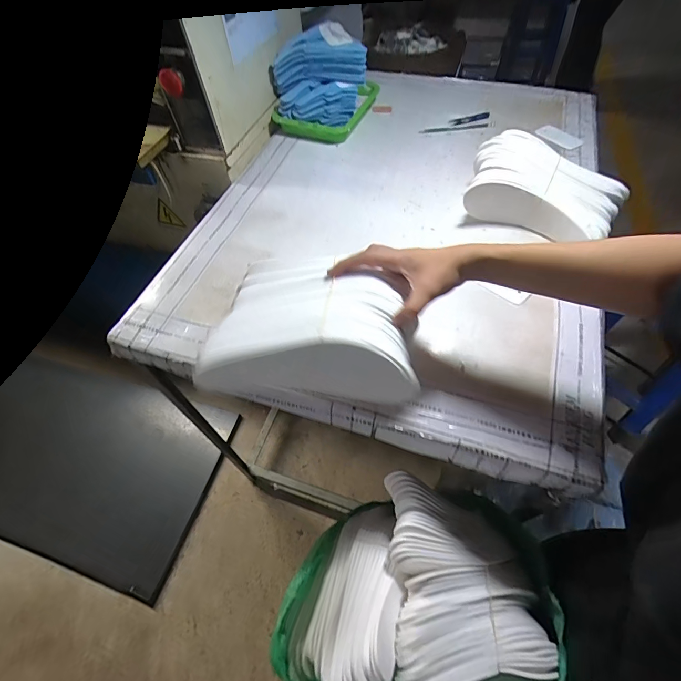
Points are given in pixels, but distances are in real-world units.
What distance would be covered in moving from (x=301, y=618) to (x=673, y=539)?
460mm

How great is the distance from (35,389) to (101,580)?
0.857 meters

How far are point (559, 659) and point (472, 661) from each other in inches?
4.84

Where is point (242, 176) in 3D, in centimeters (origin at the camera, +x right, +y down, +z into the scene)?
(-22.0, -36.9, 85.4)

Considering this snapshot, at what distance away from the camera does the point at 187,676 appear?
106.0cm

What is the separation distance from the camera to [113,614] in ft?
3.751

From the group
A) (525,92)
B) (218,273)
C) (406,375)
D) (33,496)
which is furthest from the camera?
(33,496)

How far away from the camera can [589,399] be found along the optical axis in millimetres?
511

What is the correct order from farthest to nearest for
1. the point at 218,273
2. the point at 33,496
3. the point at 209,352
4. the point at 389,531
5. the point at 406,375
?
the point at 33,496 → the point at 218,273 → the point at 389,531 → the point at 209,352 → the point at 406,375

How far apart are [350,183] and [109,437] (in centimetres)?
126.8

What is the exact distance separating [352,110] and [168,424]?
1.216 m

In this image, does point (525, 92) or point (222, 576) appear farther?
point (222, 576)

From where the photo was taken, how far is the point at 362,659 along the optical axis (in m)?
0.445

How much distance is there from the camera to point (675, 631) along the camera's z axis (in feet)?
0.848

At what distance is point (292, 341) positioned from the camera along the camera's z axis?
41.0 centimetres

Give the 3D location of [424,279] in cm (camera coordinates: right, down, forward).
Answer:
(10.0, -7.2, 45.1)

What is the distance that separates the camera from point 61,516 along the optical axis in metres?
1.293

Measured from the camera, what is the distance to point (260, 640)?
1105 mm

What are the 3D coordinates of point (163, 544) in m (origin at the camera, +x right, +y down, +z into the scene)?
(-0.587, 0.675, 1.258)

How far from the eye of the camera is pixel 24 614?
3.819ft

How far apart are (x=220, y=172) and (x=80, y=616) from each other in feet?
4.413

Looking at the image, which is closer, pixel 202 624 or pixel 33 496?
pixel 202 624

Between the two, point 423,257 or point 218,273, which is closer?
point 423,257
